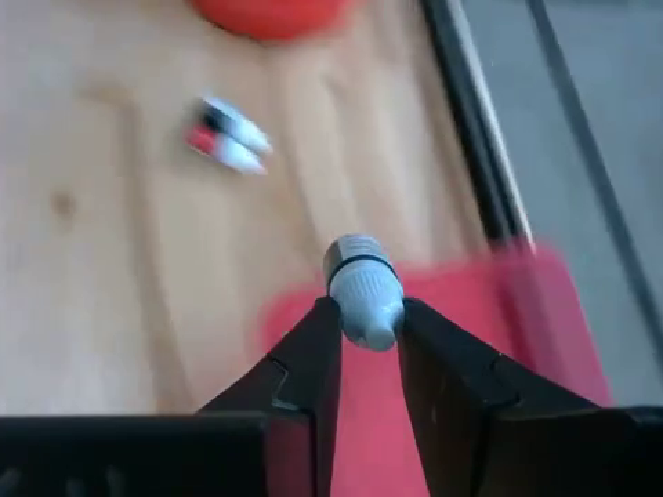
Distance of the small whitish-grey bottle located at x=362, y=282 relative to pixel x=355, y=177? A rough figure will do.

Close to 226 mm.

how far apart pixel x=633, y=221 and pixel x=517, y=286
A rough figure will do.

1574 mm

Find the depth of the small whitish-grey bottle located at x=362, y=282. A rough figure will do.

104 mm, roughly.

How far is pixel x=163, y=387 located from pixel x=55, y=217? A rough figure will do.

approx 118 mm

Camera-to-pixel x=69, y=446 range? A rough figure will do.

The depth is 36 mm.

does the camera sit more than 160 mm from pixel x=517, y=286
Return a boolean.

true

